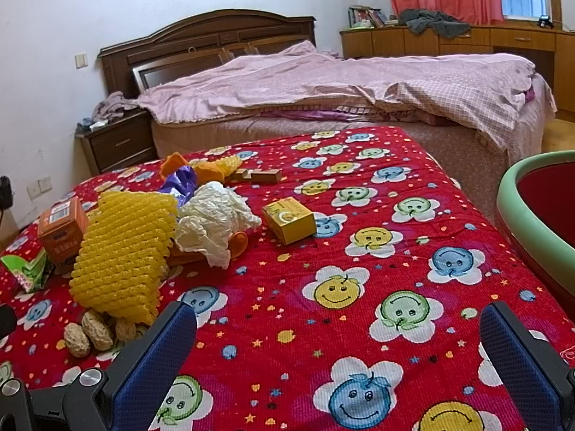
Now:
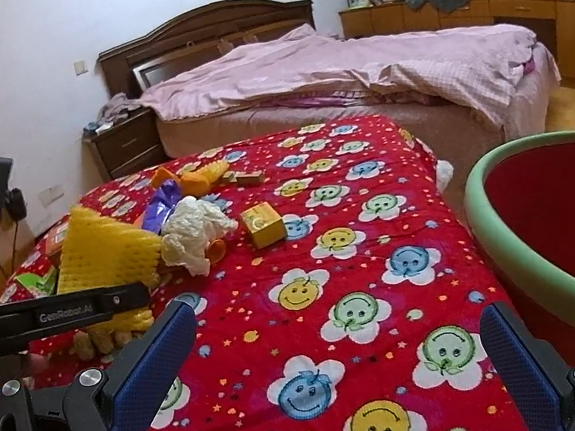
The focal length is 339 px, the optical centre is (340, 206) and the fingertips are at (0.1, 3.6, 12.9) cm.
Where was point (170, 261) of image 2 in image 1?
[186, 246]
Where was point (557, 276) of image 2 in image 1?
out of view
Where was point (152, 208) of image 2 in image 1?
[165, 193]
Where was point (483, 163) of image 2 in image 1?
[513, 173]
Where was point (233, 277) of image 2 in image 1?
[258, 273]
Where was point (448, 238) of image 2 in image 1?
[489, 240]
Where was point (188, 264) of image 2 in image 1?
[209, 252]
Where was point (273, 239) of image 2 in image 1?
[301, 235]
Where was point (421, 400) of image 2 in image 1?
[492, 399]
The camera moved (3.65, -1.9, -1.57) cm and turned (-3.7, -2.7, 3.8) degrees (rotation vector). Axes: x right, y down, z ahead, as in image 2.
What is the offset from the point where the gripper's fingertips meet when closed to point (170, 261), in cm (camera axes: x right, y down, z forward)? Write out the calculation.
Same point in image 1: (186, 246)
Lens distortion: too large to triangulate
Depth by eye ≈ 22.6 cm
Right of the camera ≈ -12.7 cm
Down from the camera ≈ 4.0 cm
From the fingertips = (right, down, depth) − fingertips = (-12.7, 4.0, 22.6) − (0.1, 3.6, 12.9) = (-12.8, 0.4, 9.7) cm
Between the fingers? no
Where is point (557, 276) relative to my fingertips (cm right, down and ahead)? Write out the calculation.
Same point in image 1: out of view, so can't triangulate
Depth by eye ≈ 15.5 cm
Right of the camera ≈ 11.8 cm
Down from the camera ≈ 3.8 cm
From the fingertips = (right, down, depth) − fingertips = (11.8, 3.8, 15.5) − (0.1, 3.6, 12.9) = (11.7, 0.2, 2.6) cm
Between the fingers? no
